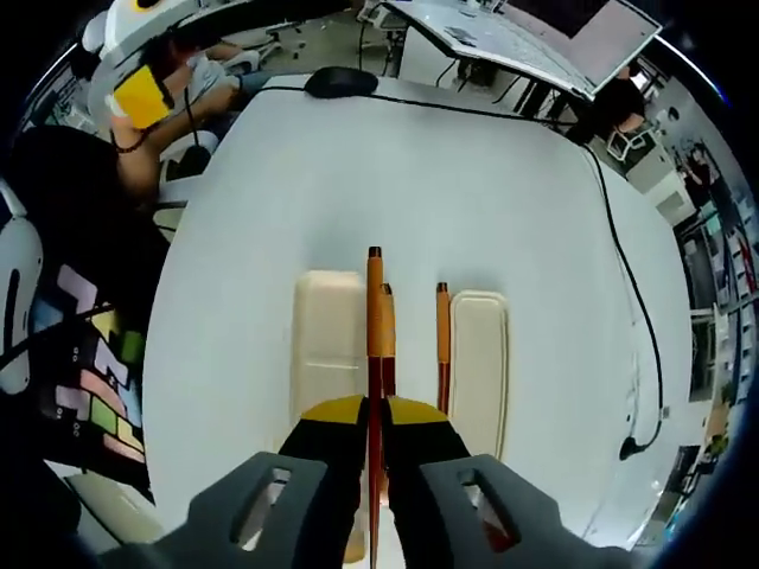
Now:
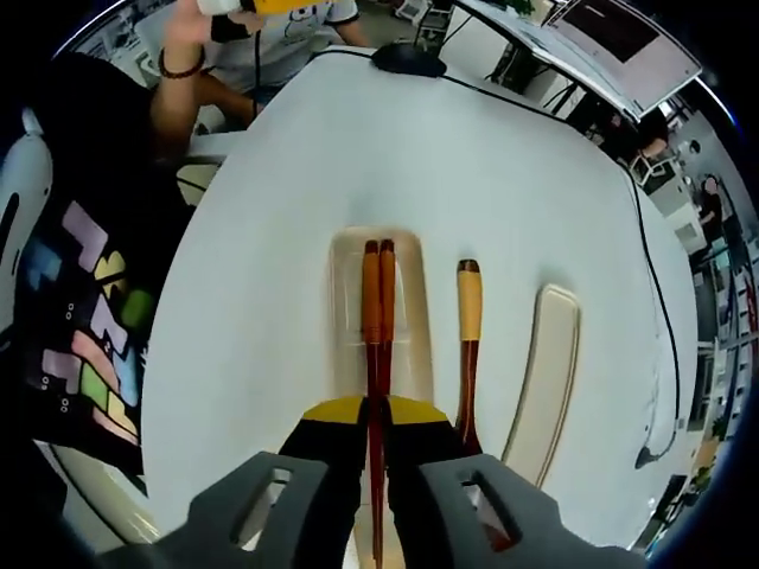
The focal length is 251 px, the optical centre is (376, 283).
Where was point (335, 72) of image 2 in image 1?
[273, 108]
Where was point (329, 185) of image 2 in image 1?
[264, 230]
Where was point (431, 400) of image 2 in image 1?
hidden
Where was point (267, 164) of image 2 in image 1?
[215, 215]
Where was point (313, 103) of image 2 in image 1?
[253, 146]
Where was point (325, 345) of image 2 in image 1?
[268, 368]
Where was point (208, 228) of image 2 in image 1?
[175, 277]
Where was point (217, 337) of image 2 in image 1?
[191, 366]
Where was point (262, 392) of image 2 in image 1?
[227, 407]
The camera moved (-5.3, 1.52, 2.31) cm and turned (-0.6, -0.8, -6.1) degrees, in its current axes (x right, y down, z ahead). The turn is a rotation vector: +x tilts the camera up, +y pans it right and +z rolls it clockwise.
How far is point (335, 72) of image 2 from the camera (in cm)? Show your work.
In image 1: (273, 108)
Lens distortion: too large to triangulate
Estimated depth ≈ 22.7 cm
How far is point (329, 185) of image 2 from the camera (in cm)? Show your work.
In image 1: (264, 230)
Lens distortion: too large to triangulate
Estimated depth ≈ 17.4 cm
